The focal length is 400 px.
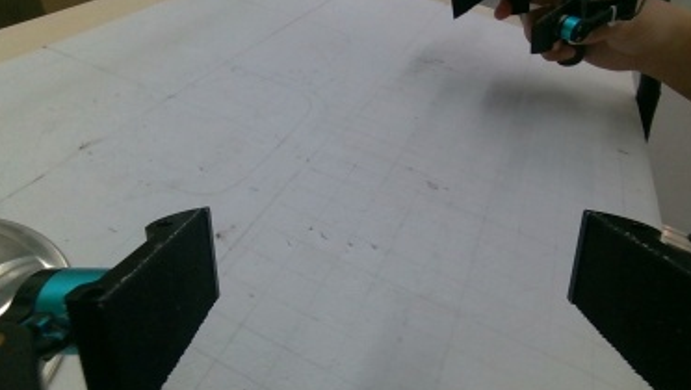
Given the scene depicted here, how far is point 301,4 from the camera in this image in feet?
1.622

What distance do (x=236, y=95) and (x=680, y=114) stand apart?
1434 millimetres

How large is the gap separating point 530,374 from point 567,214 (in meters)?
0.135

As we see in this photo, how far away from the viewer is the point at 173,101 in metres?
0.314

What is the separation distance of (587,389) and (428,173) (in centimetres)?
16.2

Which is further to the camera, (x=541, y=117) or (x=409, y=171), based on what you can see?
(x=541, y=117)

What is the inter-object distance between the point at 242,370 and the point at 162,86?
24.4 centimetres

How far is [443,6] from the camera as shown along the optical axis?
1.859 ft

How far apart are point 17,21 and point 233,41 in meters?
1.589

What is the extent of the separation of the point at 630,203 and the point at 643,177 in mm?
46

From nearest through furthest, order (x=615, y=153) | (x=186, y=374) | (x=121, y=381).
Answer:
(x=121, y=381)
(x=186, y=374)
(x=615, y=153)

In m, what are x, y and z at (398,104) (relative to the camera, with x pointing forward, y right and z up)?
(0.356, 0.047, 0.079)

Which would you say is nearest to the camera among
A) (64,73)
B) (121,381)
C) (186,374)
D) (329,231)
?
(121,381)

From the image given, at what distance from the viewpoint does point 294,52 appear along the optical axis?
15.72 inches

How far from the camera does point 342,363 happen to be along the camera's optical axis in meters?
0.184

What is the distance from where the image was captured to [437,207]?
0.884 feet

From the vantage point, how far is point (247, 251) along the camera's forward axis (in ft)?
0.729

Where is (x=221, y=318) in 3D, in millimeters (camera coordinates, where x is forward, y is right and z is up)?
(192, -59, -59)

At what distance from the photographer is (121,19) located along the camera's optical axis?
0.400 m

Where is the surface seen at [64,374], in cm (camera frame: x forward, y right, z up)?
(16.6, -11.6, -7.4)

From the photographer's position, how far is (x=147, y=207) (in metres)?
0.235

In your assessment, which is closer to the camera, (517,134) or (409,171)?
(409,171)

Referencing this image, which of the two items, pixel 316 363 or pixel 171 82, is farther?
pixel 171 82
